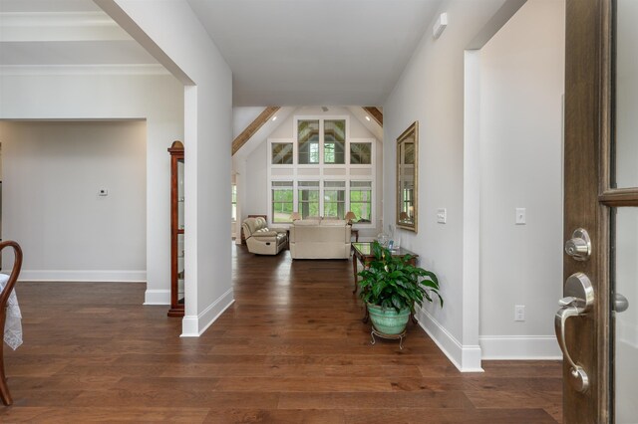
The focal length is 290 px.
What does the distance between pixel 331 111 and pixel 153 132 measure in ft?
24.5

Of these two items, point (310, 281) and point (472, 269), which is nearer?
point (472, 269)

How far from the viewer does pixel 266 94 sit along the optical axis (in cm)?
410

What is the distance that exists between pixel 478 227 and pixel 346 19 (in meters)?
2.02

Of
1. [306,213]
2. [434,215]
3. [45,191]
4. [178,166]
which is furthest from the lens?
[306,213]

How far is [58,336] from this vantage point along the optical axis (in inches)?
98.3

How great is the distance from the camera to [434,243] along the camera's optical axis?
2.51 meters

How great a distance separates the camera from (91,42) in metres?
2.88

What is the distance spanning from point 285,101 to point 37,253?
434cm

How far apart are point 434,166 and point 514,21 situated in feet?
3.78

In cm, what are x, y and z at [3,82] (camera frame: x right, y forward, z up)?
(-362, 332, 149)

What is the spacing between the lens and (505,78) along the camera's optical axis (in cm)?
210

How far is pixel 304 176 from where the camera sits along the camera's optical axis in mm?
10047

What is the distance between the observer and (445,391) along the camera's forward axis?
1.77m

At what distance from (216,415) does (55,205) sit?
450 cm

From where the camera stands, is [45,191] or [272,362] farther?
[45,191]

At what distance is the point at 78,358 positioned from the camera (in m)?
2.14

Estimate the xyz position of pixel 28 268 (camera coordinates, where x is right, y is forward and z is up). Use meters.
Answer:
(-4.33, 4.31, -0.84)

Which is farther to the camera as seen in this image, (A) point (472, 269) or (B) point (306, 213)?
(B) point (306, 213)

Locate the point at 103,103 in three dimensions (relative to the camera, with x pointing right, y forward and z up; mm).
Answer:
(-2512, 3369, 1270)

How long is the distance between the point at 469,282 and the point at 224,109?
2884mm

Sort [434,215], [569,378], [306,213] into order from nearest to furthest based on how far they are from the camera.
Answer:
1. [569,378]
2. [434,215]
3. [306,213]

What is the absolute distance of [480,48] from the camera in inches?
77.0
